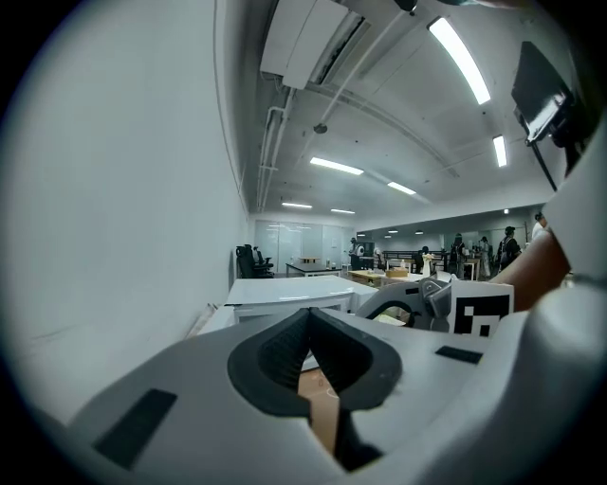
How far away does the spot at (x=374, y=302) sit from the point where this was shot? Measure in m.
That's 0.174 m.
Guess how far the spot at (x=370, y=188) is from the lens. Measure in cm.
Depth: 492.7 cm.
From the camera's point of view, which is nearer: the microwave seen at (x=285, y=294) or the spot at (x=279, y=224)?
The closer one is the microwave seen at (x=285, y=294).
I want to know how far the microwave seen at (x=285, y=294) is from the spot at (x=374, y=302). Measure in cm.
About 26.5 cm.
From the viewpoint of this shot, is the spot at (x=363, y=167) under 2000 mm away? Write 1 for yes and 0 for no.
0
